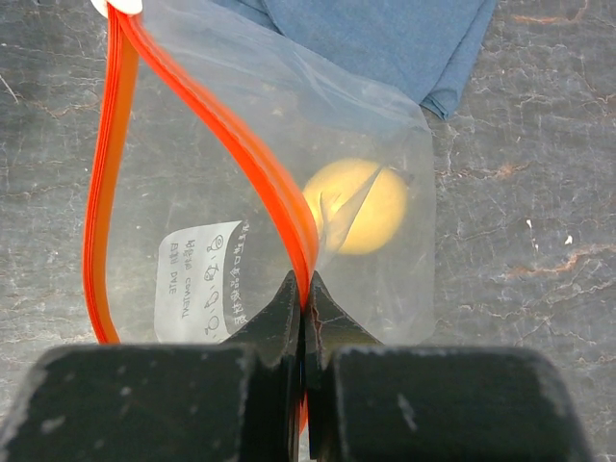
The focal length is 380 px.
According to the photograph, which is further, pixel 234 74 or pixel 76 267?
pixel 234 74

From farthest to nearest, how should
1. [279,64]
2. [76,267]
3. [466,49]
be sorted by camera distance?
[466,49] > [279,64] > [76,267]

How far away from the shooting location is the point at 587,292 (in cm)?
37.2

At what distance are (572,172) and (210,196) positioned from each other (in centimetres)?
36.3

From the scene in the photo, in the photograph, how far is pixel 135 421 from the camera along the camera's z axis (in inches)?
1.20

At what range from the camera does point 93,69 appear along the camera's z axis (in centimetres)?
31.2

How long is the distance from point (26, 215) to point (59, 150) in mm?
57

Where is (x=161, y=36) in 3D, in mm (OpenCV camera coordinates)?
(-128, -172, 326)

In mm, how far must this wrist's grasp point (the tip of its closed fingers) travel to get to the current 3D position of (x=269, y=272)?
174

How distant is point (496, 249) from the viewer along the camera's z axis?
359 millimetres

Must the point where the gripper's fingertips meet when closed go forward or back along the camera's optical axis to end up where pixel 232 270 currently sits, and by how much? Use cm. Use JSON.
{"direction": "forward", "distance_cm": 16.5}

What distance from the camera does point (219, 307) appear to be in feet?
1.022

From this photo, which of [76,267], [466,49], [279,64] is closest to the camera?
[76,267]

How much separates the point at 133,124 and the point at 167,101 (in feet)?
0.115

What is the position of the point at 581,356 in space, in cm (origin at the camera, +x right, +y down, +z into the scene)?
(26.8, 12.1, 36.3)

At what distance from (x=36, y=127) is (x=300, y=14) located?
0.777 ft

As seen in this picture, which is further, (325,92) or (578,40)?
(578,40)

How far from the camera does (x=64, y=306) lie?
11.40 inches

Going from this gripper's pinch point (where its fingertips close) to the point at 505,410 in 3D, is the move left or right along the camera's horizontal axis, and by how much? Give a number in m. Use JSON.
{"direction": "right", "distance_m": 0.018}

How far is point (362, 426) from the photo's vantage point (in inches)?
1.19

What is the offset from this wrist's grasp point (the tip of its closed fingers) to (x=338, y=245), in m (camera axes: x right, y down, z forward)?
(0.028, -0.005, 0.175)

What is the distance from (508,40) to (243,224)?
0.335 meters

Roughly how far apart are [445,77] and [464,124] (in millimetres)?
51

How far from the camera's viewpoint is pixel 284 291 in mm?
121

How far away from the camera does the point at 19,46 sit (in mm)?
304

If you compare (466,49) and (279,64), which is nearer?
(279,64)

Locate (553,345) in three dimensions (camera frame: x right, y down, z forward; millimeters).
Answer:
(238, 109, 359)
